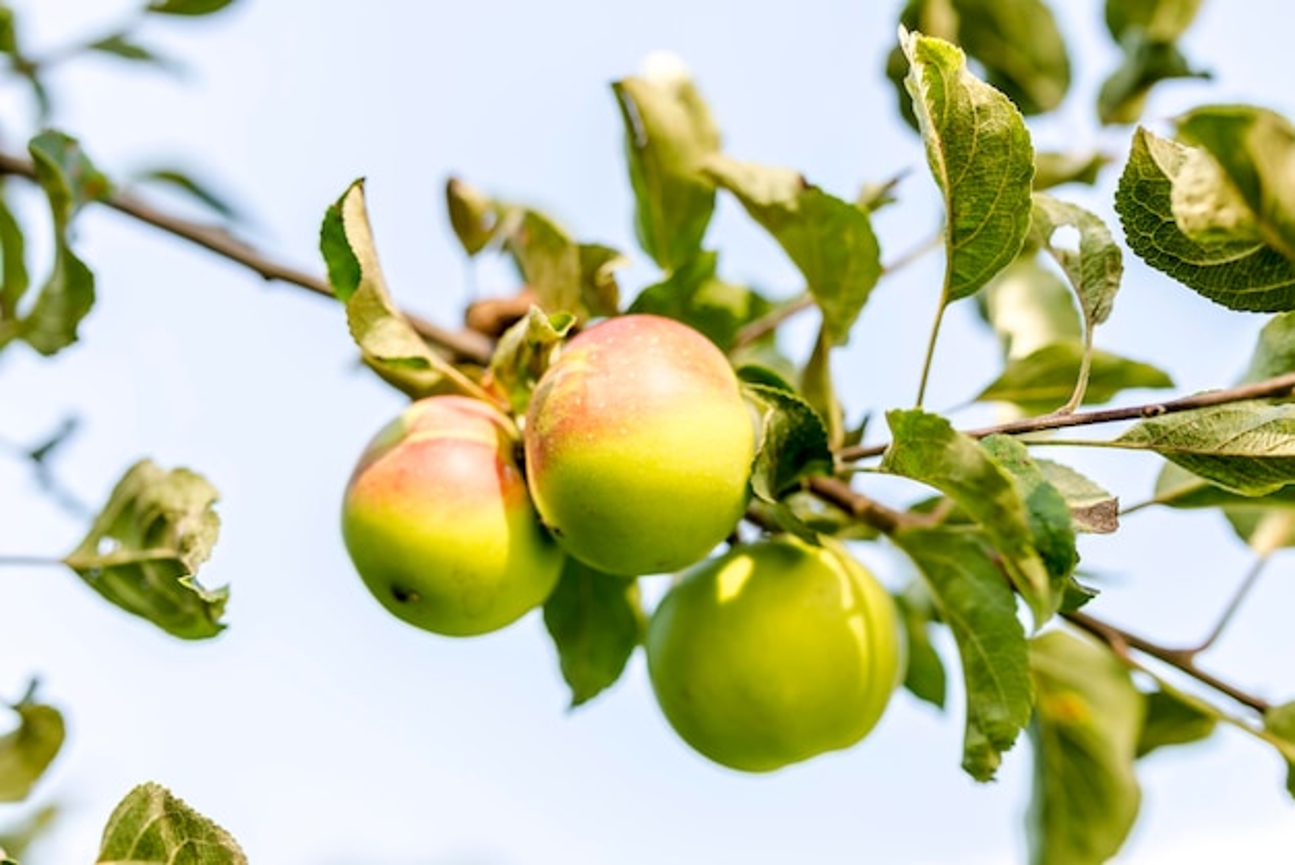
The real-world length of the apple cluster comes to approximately 15.2 centimetres.
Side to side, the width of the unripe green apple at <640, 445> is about 5.9 centimetres.
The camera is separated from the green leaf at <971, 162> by 58.4 centimetres.
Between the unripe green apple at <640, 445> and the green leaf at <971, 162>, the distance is 11.1 centimetres.
